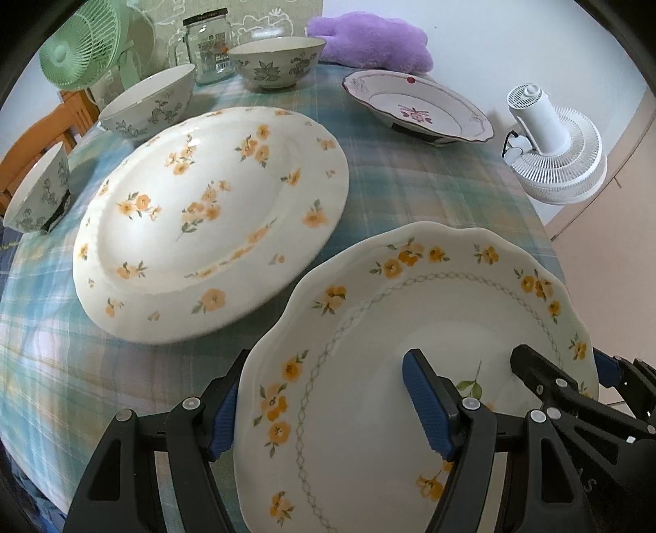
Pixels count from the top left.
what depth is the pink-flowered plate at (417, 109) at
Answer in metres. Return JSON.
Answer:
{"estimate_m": 0.24}
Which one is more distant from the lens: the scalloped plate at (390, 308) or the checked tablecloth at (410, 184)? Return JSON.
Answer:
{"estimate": "checked tablecloth"}
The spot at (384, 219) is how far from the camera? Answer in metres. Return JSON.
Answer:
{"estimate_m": 0.16}
